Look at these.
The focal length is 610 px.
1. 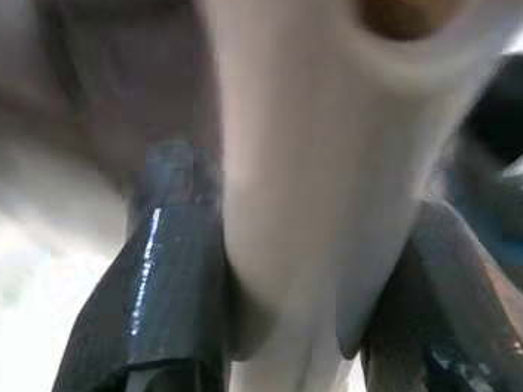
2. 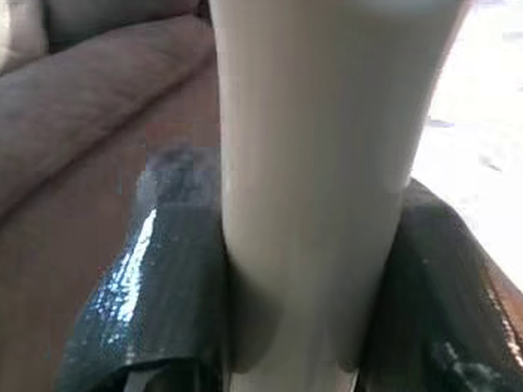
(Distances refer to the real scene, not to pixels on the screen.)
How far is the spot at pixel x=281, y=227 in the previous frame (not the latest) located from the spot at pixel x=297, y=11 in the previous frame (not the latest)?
23 mm
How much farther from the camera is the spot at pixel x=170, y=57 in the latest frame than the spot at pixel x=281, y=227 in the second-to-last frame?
807 mm
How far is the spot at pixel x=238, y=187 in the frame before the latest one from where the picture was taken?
69 mm
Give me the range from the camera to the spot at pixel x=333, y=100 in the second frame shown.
56 mm
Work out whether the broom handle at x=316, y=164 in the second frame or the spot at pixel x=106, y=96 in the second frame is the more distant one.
the spot at pixel x=106, y=96 in the second frame
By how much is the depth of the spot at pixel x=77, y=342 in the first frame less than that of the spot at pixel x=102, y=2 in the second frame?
828 mm
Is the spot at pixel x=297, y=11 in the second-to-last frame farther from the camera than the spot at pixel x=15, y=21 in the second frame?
no
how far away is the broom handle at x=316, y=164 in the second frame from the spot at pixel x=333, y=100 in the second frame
7 mm
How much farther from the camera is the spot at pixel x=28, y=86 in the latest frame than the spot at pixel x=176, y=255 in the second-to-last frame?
702 mm
